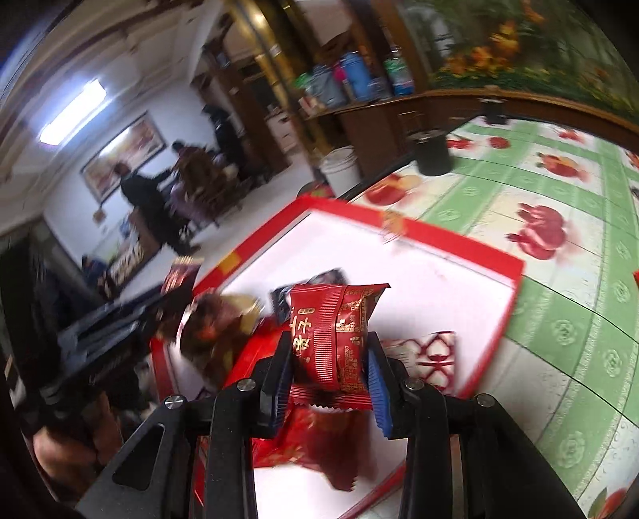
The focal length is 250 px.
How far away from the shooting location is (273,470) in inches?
4.65

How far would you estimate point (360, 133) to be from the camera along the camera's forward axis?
4.588 feet

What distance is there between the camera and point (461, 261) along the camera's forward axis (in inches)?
6.75

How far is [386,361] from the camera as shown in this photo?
91 mm

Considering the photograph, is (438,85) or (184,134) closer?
(438,85)

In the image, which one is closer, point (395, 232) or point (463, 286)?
point (463, 286)

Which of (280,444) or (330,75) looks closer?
(280,444)

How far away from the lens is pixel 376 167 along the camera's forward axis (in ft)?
5.043

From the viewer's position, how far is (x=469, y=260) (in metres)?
0.164

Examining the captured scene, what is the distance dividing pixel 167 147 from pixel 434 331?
5.024 metres

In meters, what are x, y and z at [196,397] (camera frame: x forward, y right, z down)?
(0.172, -0.112, 0.106)

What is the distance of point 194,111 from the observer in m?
3.419

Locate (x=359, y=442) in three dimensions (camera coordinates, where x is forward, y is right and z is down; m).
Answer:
(0.114, 0.019, 0.094)

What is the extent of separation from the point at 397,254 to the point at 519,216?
0.139m

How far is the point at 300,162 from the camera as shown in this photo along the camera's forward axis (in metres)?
3.405

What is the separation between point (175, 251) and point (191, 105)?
309.8cm

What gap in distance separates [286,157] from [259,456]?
3951 mm

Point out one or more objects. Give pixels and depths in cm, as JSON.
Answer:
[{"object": "red snack packet", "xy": [334, 333], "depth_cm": 10.4}]
